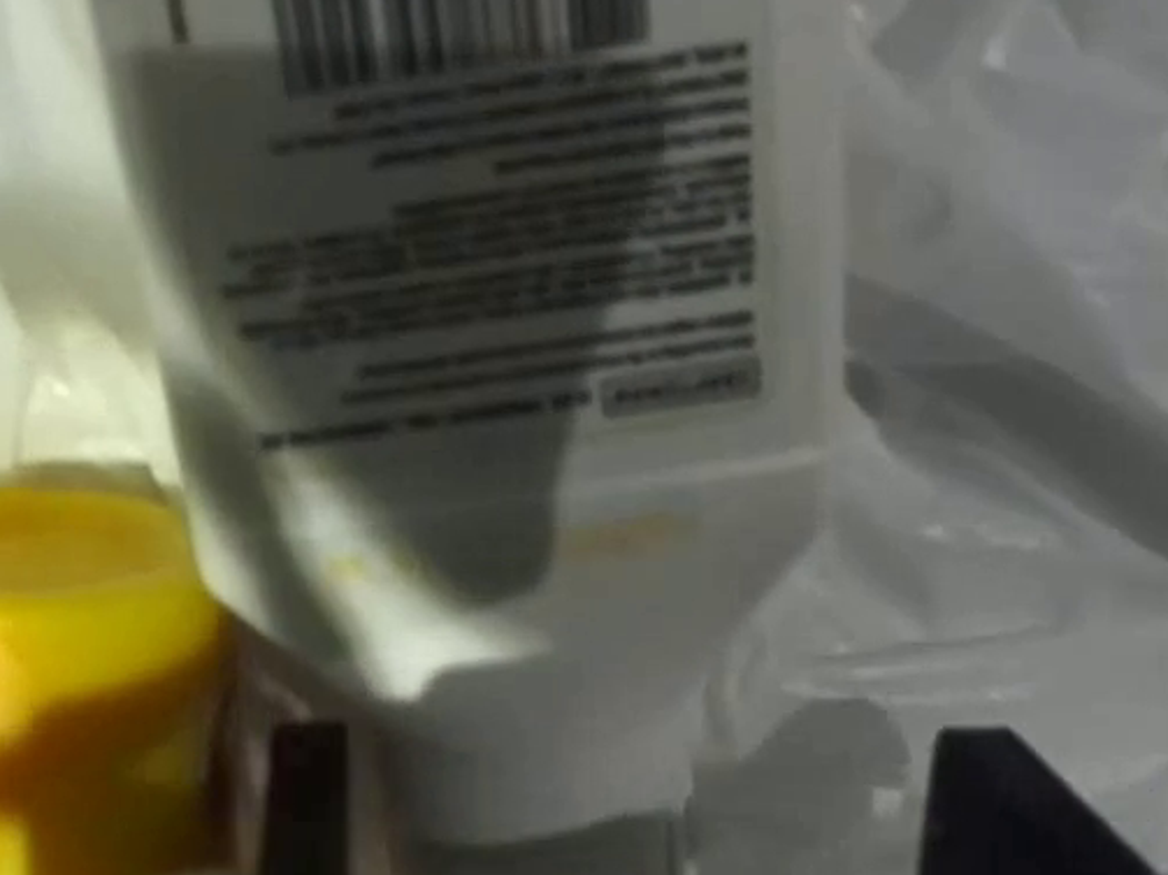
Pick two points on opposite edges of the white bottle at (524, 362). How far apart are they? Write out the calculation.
True span ≈ 5.2 cm
Endpoints: (166, 362), (837, 362)
Apparent span = 837 - 166 = 671 px
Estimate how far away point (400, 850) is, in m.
0.163
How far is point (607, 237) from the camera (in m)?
0.127
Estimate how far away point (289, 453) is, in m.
0.136
